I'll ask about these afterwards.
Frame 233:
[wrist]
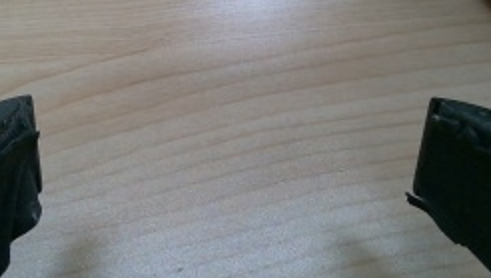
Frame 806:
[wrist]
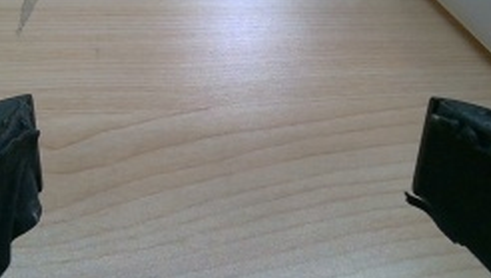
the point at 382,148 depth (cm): 16.5
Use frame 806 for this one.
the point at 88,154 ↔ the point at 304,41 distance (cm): 11.1
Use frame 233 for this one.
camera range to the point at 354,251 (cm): 11.8
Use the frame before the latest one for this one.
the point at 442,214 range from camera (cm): 9.5
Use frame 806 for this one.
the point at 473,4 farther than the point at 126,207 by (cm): 7.9
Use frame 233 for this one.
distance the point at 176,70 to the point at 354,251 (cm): 7.7
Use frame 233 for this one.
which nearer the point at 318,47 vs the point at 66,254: point at 66,254
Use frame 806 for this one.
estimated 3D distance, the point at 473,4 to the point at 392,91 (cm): 6.6
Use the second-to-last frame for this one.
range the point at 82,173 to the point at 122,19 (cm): 6.5
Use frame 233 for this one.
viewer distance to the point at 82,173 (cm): 12.0
